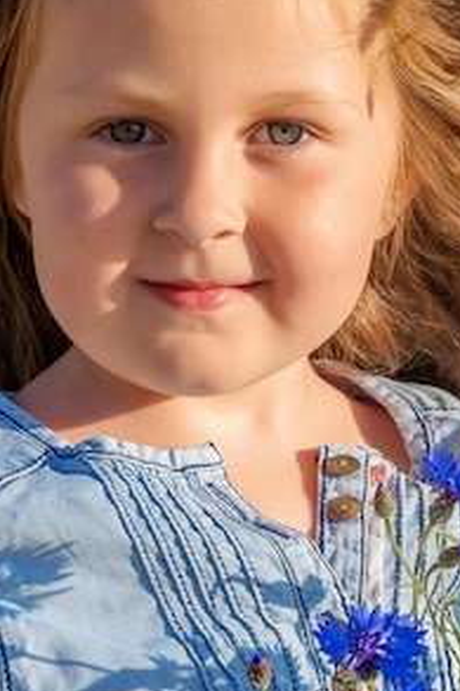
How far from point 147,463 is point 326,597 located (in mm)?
254

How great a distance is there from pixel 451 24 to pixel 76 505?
0.79 metres

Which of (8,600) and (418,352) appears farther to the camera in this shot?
(418,352)

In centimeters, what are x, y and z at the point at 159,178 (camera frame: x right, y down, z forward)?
(-8, -18, 262)

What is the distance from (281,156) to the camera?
2687 mm

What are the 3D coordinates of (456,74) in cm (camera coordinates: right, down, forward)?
(29, -34, 302)

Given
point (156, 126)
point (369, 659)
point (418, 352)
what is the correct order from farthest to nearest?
point (418, 352), point (156, 126), point (369, 659)

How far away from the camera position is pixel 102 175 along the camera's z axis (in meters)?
2.64

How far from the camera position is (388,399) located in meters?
3.14

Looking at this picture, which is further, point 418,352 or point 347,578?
point 418,352

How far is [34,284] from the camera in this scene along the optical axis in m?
3.17

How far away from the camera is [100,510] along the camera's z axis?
2657 mm

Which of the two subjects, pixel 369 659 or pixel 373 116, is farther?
pixel 373 116

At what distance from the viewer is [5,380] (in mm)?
3225

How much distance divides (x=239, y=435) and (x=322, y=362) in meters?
0.34

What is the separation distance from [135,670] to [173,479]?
25 centimetres

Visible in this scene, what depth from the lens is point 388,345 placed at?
3.35 m

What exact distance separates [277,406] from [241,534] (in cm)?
28

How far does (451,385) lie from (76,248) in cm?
88

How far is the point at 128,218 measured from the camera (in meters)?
2.63

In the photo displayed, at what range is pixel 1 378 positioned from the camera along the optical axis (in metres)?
3.22

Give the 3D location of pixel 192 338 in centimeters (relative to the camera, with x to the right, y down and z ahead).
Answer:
(-4, -1, 267)

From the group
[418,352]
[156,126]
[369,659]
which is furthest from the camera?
[418,352]
